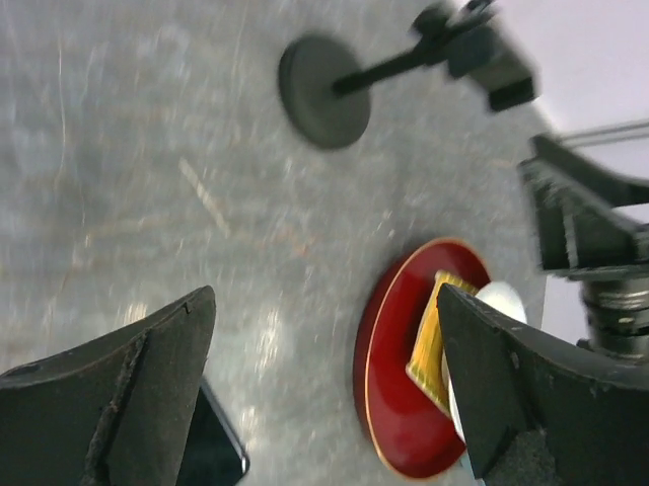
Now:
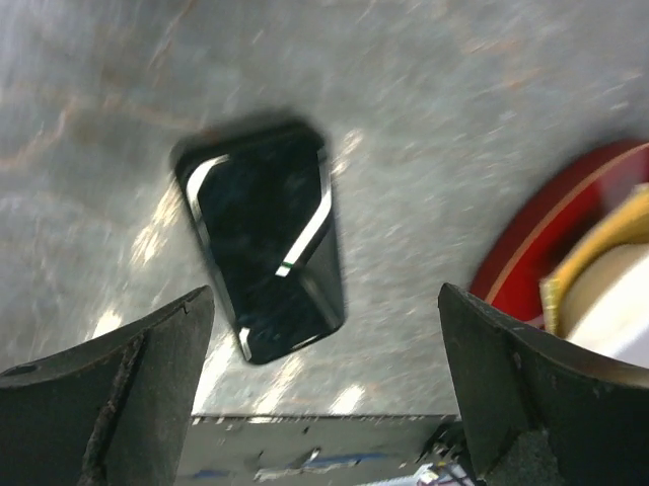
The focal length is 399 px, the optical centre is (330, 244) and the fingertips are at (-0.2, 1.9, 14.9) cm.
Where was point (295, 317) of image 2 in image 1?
[203, 475]
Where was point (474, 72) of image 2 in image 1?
[270, 255]
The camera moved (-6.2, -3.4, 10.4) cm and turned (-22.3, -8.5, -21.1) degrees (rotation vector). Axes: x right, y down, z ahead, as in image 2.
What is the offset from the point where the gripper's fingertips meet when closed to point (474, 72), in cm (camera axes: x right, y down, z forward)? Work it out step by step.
Same point in image 1: (270, 255)
Lens distortion: small
Without the rotation = (270, 255) rotated by (22.3, 8.5, 21.1) degrees = (357, 84)
Parallax in x = 357 − 474 = -117 px
Pixels from centre = 357 − 330 = 27 px
Depth = (focal length × move right − pixels from centre × move ahead) ÷ parallax = (399 × (-6.2) − 27 × 10.4) ÷ (-117) = (-2473.8 − 280.8) ÷ (-117) = -2754.6 ÷ (-117) = 23.5 cm
Right of the camera ≈ 8.6 cm
Down from the camera ≈ -10.3 cm
Offset = (right, down, depth) − fingertips = (8.6, -10.3, 23.5) − (-0.2, 1.9, 14.9) = (8.8, -12.2, 8.6) cm
Between the fingers? no
